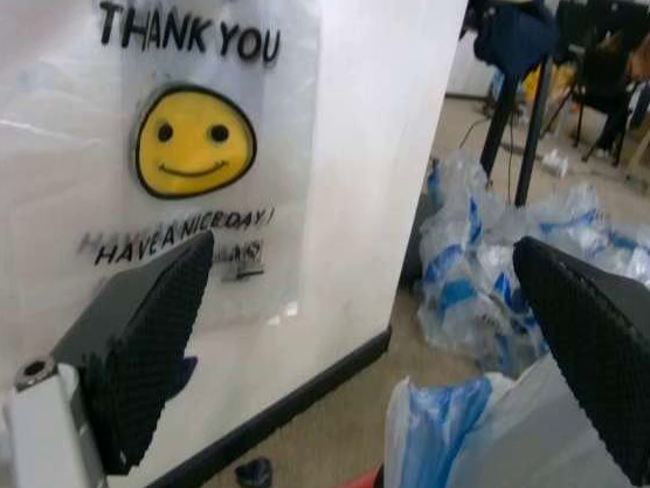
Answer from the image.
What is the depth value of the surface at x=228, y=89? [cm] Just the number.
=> 38.7
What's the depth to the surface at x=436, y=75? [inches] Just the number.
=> 26.2
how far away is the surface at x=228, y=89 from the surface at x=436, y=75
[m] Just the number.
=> 0.420
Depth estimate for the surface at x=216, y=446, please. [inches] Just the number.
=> 23.0
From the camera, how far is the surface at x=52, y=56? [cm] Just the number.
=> 28.0
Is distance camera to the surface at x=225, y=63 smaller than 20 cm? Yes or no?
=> no
